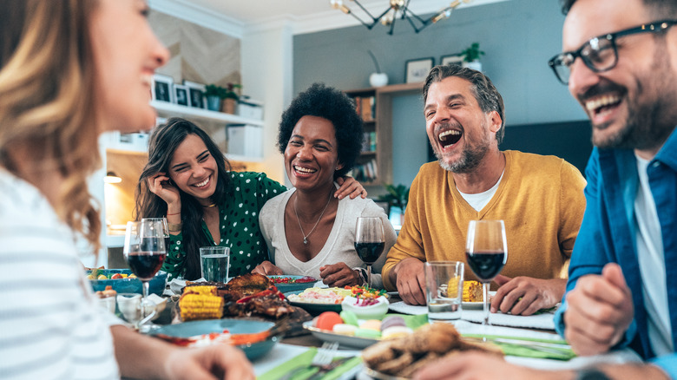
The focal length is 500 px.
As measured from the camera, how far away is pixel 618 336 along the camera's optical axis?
33.9 inches

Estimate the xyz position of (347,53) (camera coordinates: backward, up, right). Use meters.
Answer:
(-6.35, 1.75, 0.12)

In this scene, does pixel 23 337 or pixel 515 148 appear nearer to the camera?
pixel 23 337

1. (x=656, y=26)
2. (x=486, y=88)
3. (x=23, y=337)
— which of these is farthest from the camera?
(x=486, y=88)

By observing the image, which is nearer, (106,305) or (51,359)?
(51,359)

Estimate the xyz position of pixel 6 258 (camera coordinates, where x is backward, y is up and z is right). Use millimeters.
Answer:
(-468, -65, -313)

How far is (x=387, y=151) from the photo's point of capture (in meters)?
6.00

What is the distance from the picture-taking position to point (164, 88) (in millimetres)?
5582

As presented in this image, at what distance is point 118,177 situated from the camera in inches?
206

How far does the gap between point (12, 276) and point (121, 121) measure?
30 centimetres

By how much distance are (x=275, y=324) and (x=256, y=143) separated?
5.71m

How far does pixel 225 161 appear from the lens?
254 centimetres

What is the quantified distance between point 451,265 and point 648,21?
23.5 inches

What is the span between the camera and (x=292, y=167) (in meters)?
2.32

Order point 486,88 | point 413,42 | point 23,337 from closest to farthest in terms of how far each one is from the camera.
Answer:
1. point 23,337
2. point 486,88
3. point 413,42

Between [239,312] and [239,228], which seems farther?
[239,228]

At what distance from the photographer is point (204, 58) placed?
632cm

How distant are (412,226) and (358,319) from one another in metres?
0.95

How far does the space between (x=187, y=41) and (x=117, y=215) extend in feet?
7.54

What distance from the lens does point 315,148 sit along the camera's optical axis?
7.53 ft

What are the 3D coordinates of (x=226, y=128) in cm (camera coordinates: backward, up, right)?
(-653, 81, -147)

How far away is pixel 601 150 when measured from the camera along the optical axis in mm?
1104

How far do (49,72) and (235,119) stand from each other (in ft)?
19.1
